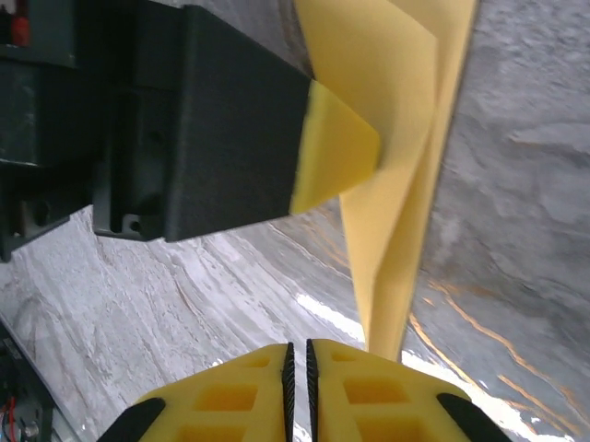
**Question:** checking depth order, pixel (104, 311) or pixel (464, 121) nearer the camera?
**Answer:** pixel (464, 121)

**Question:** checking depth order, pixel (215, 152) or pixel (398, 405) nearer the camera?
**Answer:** pixel (398, 405)

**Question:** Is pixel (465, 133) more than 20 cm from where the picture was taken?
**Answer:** No.

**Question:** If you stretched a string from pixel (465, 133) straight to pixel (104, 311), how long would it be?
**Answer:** Looks like 26.7 cm.

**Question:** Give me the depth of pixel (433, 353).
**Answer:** Pixel (433, 353) sits about 12.3 cm away.

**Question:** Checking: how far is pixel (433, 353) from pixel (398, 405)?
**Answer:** Somewhere around 7.0 cm.

